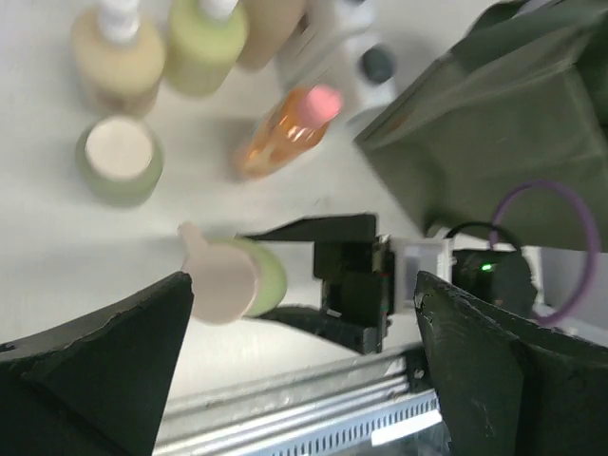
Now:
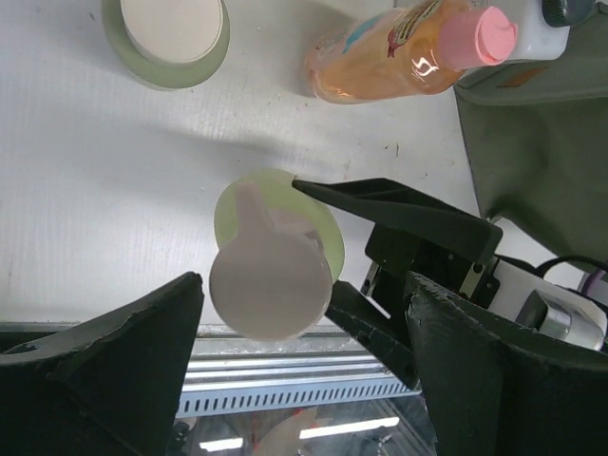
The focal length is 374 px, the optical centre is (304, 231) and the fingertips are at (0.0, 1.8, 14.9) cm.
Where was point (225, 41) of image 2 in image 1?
[159, 154]
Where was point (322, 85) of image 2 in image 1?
[244, 170]
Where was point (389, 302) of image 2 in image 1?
[337, 304]
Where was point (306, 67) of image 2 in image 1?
[232, 162]
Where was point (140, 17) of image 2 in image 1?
[97, 155]
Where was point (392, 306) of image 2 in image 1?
[340, 306]
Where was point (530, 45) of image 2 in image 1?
[367, 99]
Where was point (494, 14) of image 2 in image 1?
[320, 89]
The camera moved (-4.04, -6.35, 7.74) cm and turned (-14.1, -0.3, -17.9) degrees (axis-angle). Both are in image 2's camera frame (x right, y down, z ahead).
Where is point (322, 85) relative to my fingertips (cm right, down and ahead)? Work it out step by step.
Match in image 1: (244, 170)
Lens distortion: small
With the camera's turn undone = (244, 170) rotated by (14.1, 0.3, 17.9) degrees = (280, 54)
Parallax in x = 280 - 322 = -42 px
Pixels from centre = 280 - 304 = -24 px
Depth = (focal length * move right - pixels from centre * move ahead) / parallax = (374 * (-4.04) - (-24) * 7.74) / (-42) = (-1510.96 - (-185.76)) / (-42) = -1325.2 / (-42) = 31.6 cm
Right of the camera = (x - centre x) * depth / focal length = (322 - 304) * 31.6 / 374 = 1.5 cm
Down from the camera = (y - centre y) * depth / focal length = (85 - 231) * 31.6 / 374 = -12.3 cm
Offset = (right, down, depth) - fingertips = (1.5, -12.3, 31.6) - (0.0, 1.8, 14.9) = (1.5, -14.1, 16.7) cm
Between the fingers? no
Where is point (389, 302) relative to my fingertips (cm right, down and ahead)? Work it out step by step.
Match in image 1: (337, 304)
Lens distortion: small
With the camera's turn undone = (337, 304) rotated by (14.1, 0.3, 17.9) degrees = (329, 219)
Parallax in y = 219 - 302 = -83 px
Pixels from centre = 219 - 231 = -12 px
Depth = (focal length * move down - pixels from centre * move ahead) / parallax = (374 * (-6.35) - (-12) * 7.74) / (-83) = (-2374.9 - (-92.88)) / (-83) = -2282.02 / (-83) = 27.5 cm
Right of the camera = (x - centre x) * depth / focal length = (389 - 304) * 27.5 / 374 = 6.2 cm
Down from the camera = (y - centre y) * depth / focal length = (302 - 231) * 27.5 / 374 = 5.2 cm
Offset = (right, down, depth) - fingertips = (6.2, 5.2, 27.5) - (0.0, 1.8, 14.9) = (6.2, 3.4, 12.6) cm
Between the fingers? no
